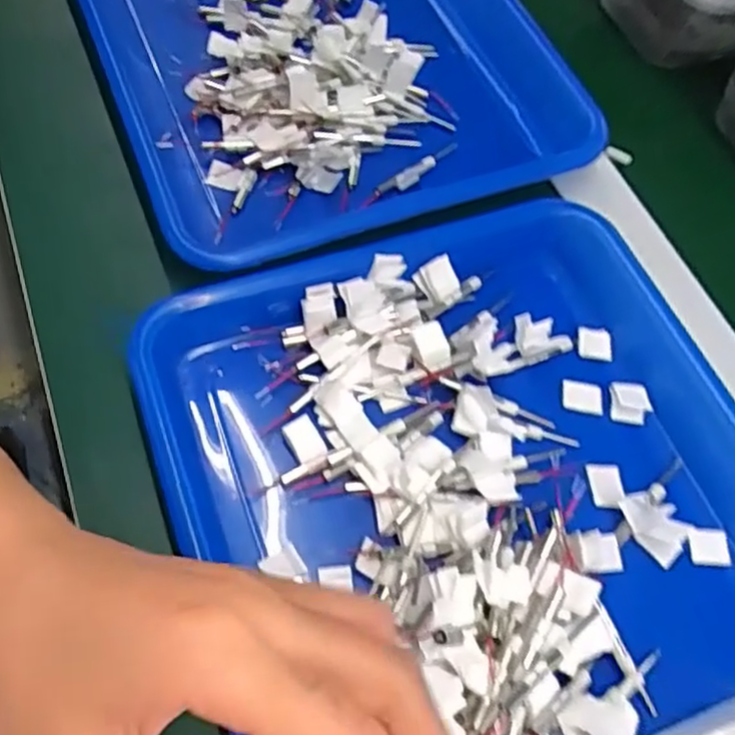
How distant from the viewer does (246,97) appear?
38.1cm

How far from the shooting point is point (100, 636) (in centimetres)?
16.5

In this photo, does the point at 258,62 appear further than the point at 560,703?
Yes

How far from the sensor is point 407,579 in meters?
0.294

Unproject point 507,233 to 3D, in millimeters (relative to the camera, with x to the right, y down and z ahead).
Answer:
(65, -69, 373)

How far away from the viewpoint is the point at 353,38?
0.415 meters

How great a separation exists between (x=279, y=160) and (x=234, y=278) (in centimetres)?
8.6

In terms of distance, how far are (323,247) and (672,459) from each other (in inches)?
7.33

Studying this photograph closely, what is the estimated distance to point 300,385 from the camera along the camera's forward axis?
331 millimetres

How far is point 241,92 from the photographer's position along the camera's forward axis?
37.9cm

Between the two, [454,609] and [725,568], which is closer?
[454,609]

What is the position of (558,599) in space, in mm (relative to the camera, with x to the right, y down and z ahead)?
(68, 88, 290)

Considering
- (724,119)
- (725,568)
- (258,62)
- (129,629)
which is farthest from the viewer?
(724,119)

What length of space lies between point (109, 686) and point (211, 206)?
0.861 feet

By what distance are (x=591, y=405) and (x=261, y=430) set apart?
15.8 cm

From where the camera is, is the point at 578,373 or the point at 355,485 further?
the point at 578,373

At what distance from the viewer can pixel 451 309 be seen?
1.205 ft

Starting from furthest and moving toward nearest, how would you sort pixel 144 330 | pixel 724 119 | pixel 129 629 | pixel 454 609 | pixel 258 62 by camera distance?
1. pixel 724 119
2. pixel 258 62
3. pixel 144 330
4. pixel 454 609
5. pixel 129 629

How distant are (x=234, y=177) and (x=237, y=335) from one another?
96mm

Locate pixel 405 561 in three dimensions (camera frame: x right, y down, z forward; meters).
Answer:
(0.012, 0.080, 0.298)

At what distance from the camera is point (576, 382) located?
14.28 inches

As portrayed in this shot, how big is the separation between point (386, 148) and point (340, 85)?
0.149ft

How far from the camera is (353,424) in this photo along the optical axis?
0.320 metres
